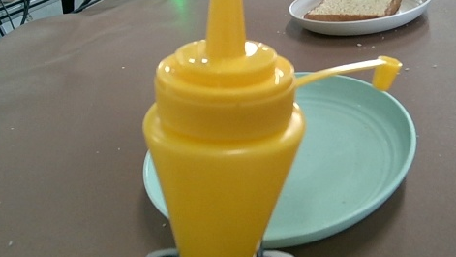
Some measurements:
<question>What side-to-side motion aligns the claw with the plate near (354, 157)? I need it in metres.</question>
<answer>Right: 0.084 meters</answer>
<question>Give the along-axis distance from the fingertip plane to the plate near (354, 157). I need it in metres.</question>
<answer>0.108 meters</answer>
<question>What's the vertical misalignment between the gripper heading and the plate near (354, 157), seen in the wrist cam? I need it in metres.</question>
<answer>Up: 0.007 meters</answer>
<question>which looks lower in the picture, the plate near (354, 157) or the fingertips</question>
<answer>The fingertips</answer>
